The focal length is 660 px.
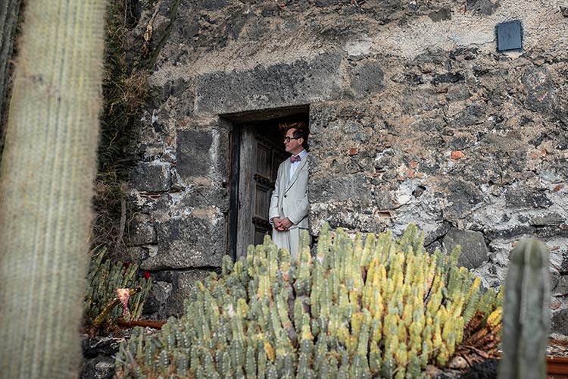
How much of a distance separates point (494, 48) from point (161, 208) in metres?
2.83

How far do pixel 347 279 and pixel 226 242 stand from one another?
2.50 meters

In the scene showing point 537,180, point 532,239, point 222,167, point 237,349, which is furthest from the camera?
point 222,167

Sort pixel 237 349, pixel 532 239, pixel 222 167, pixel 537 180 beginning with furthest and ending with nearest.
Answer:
pixel 222 167, pixel 537 180, pixel 237 349, pixel 532 239

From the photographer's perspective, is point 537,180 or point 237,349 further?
point 537,180

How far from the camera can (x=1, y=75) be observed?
3.16 m

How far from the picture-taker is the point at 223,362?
8.71 ft

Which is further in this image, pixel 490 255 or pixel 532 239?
pixel 490 255

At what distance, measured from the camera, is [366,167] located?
4.78 meters

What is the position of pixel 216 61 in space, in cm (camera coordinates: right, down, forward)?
(-55, -104, 537)

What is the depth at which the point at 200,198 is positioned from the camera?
5277 mm

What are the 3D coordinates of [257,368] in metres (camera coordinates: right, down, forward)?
(-0.11, 0.72, 2.67)

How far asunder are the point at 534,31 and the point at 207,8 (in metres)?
2.56

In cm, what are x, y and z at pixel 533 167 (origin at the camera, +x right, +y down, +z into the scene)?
(166, -14, 438)

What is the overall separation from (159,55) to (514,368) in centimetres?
437

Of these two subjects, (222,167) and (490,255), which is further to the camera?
(222,167)

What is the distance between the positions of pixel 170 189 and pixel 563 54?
3101 millimetres

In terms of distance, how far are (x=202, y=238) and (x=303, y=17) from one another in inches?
74.6

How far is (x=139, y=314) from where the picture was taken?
16.8ft

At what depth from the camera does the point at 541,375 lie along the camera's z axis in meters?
1.97

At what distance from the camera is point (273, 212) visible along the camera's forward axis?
548 centimetres

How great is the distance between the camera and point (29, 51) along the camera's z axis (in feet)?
8.31

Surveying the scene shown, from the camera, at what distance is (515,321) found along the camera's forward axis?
6.57 ft
